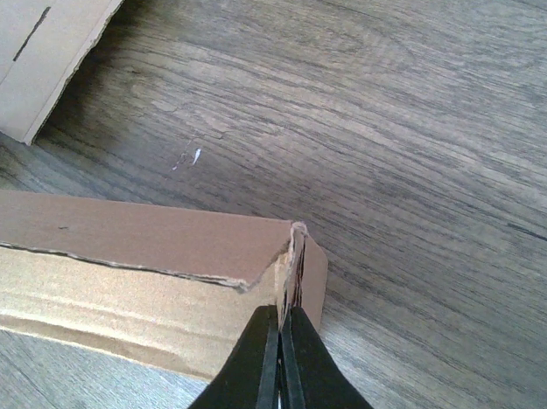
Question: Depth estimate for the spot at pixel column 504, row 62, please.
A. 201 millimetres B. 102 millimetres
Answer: A

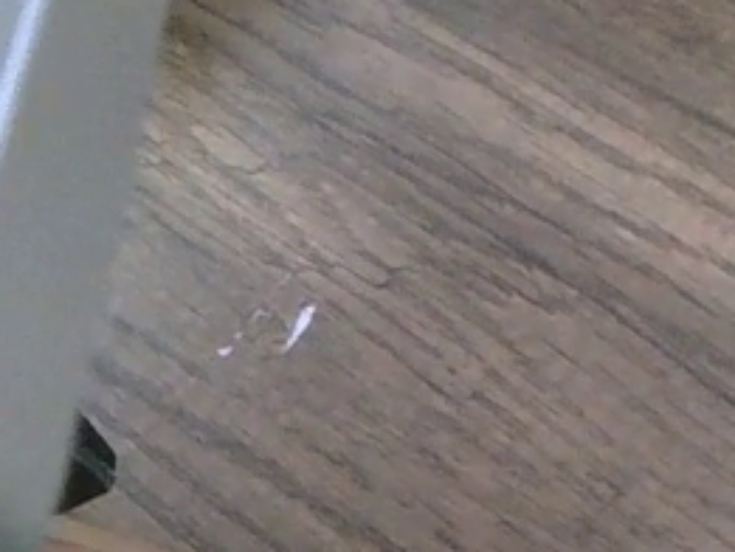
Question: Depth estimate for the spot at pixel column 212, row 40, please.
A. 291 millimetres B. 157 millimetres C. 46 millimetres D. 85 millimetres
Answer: A

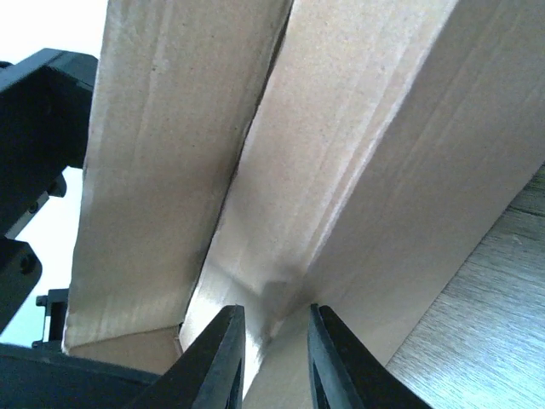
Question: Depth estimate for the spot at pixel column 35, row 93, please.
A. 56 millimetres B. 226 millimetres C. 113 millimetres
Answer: C

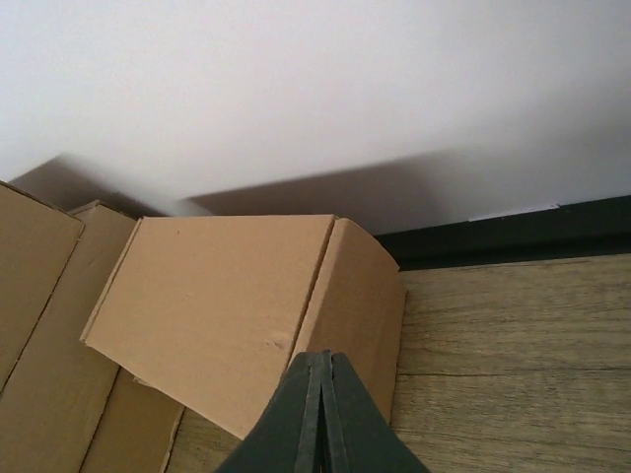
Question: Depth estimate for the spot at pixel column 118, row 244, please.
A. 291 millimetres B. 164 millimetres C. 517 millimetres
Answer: A

